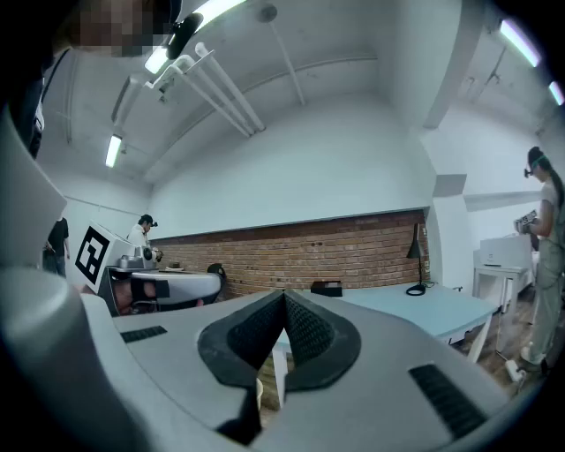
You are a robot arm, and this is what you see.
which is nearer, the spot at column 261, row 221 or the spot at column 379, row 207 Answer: The spot at column 379, row 207.
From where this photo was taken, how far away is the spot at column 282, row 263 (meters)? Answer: Around 1.34 meters.
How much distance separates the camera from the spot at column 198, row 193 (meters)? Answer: Around 1.86 meters.
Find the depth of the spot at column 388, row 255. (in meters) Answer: Around 1.00 meters.
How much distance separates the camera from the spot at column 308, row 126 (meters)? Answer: Around 1.36 meters.
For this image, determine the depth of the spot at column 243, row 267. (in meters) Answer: Around 1.50 meters.
